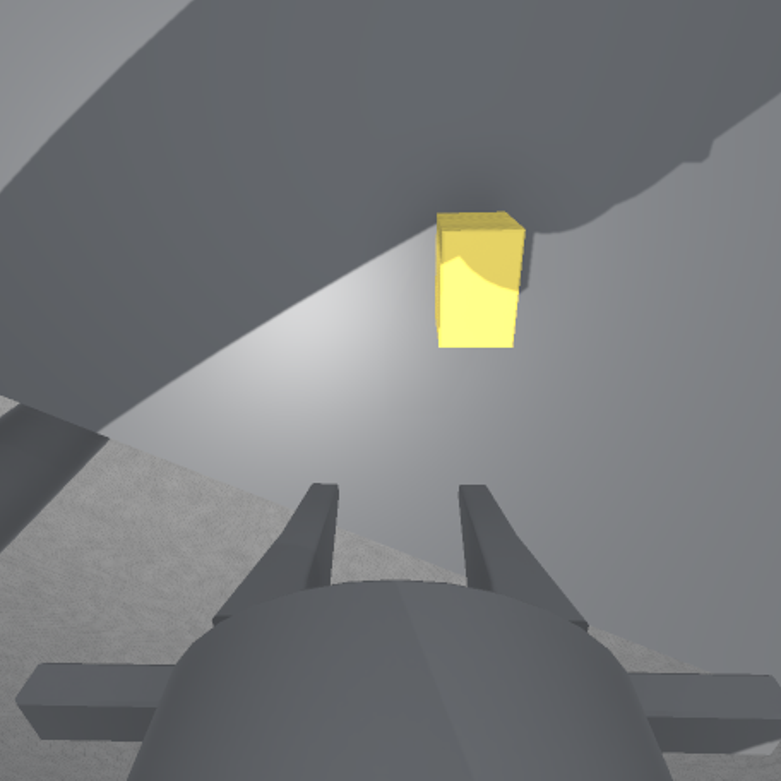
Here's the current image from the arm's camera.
to reach the block the gripper should move how much each direction in its frame
In centimetres, please. Return JSON. Positive means right and down and forward.

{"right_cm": 3.2, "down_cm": -2.4, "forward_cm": 10.0}

In this wrist-cam shot, is the spot at pixel (603, 512) on the left or the right side of the fingers? Return JSON.

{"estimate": "right"}

The spot at pixel (759, 19): offset from the fingertips, in the hand frame (centimetres)? Return JSON. Count right and down and forward as positive.

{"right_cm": 14.2, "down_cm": -11.7, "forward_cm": 14.3}

From the gripper's perspective, how far above or below its aim is the spot at pixel (603, 512) (centimetres)? Return JSON. Positive means down.

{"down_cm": 14.7}

gripper pushed 6 centimetres where it points... still short of the spot at pixel (343, 17)? Return JSON.

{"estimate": true}

